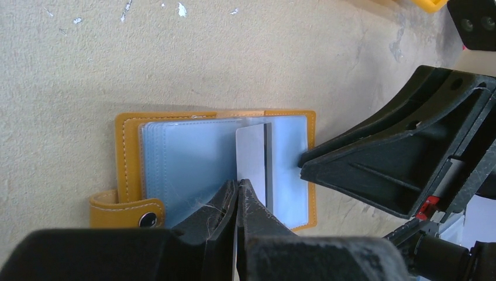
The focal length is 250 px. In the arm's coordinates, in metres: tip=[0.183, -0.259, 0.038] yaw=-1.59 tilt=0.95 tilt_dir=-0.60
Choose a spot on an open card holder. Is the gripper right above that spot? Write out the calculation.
Open card holder: at (128, 152)
Going straight down, the gripper lands at: (215, 177)
Gap right in the picture ≈ -0.054 m
Gap up in the picture ≈ 0.022 m
Picture right, in the arm's axes = (cos(yaw), sin(yaw)) = (cos(-1.59), sin(-1.59)) = (-0.019, -1.000)
Picture up, in the arm's axes = (-sin(yaw), cos(yaw)) = (1.000, -0.019)
Move = gap right · picture right + gap up · picture up = -0.054 · (-0.019, -1.000) + 0.022 · (1.000, -0.019) = (0.023, 0.054) m
Goal = tip + move = (0.183, -0.259) + (0.023, 0.054) = (0.206, -0.205) m
Distance to move = √(0.023² + 0.054²) = 0.059 m
Lined up (within 0.02 m)? 0.059 ≥ 0.02, so no
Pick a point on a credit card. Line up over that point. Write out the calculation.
Credit card: at (251, 153)
Going straight down, the gripper lands at: (215, 177)
Gap right in the picture ≈ 0.021 m
Gap up in the picture ≈ 0.016 m
Picture right, in the arm's axes = (cos(yaw), sin(yaw)) = (cos(-1.59), sin(-1.59)) = (-0.019, -1.000)
Picture up, in the arm's axes = (-sin(yaw), cos(yaw)) = (1.000, -0.019)
Move = gap right · picture right + gap up · picture up = 0.021 · (-0.019, -1.000) + 0.016 · (1.000, -0.019) = (0.016, -0.021) m
Goal = tip + move = (0.183, -0.259) + (0.016, -0.021) = (0.199, -0.280) m
Distance to move = √(0.016² + (-0.021)²) = 0.026 m
Lined up already (within 0.02 m)? 0.026 ≥ 0.02, so no
